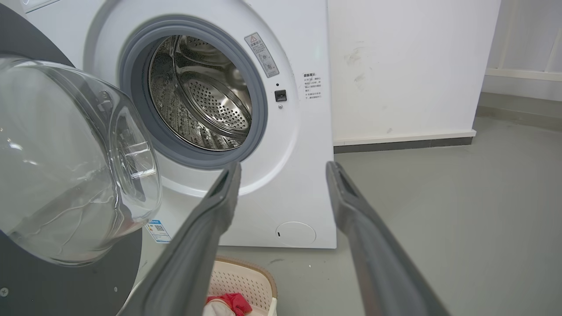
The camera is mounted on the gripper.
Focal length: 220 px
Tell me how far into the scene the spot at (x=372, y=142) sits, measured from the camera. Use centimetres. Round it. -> 106 centimetres.
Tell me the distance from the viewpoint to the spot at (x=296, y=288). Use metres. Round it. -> 0.58 metres.
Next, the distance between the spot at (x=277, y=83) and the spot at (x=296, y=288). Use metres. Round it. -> 0.52 metres.
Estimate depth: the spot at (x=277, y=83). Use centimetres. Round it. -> 43 centimetres.
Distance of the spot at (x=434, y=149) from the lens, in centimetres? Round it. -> 101 centimetres.
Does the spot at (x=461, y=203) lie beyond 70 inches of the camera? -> Nope.
